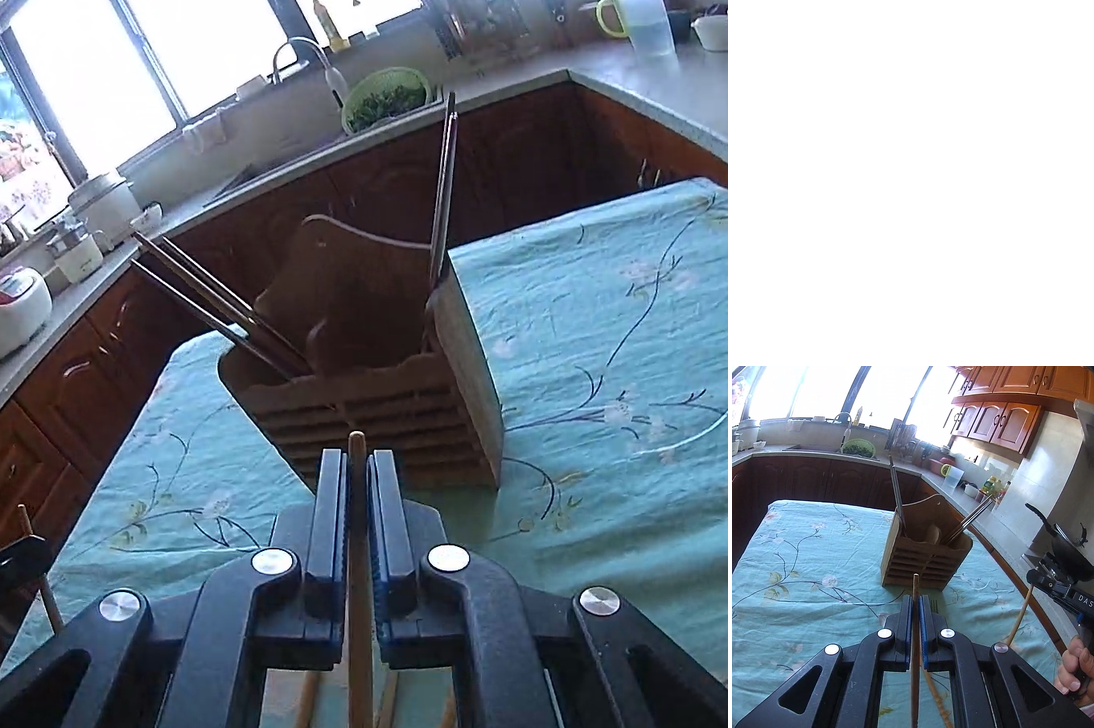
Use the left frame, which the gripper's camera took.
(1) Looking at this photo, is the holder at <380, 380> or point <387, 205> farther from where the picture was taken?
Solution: point <387, 205>
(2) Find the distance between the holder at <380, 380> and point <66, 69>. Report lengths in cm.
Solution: 242.3 centimeters
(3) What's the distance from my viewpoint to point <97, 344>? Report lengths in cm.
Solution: 126.4 centimeters
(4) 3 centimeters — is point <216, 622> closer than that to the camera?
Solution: no
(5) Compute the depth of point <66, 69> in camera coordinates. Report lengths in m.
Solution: 1.695 meters
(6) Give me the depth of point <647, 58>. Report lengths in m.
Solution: 0.811 meters
